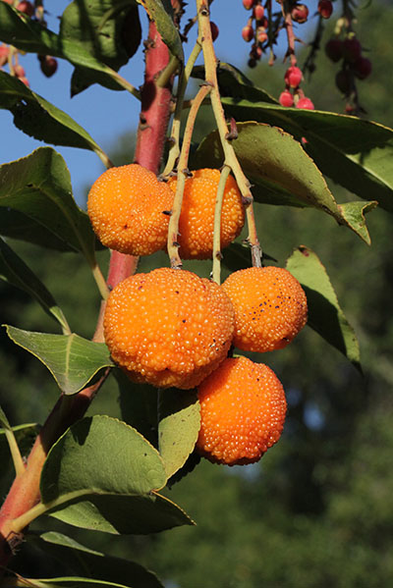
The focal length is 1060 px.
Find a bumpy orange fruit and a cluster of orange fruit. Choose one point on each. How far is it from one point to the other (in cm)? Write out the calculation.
Bumpy orange fruit: pixel (168, 327), depth ≈ 16.9 cm
Cluster of orange fruit: pixel (196, 308), depth ≈ 17.0 cm
Gap in the image plane ≈ 0.5 cm
Depth gap = 17.0 - 16.9 = 0.1 cm
Total distance = sqrt(gap in the image plane^2 + depth gap^2) = sqrt(0.5^2 + 0.1^2) = 0.5 cm
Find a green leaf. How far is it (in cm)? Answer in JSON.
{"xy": [281, 173], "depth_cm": 19.7}
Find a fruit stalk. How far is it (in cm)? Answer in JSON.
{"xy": [183, 179], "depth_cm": 18.3}
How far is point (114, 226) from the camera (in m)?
0.188
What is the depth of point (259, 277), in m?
0.187
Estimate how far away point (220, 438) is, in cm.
18.0
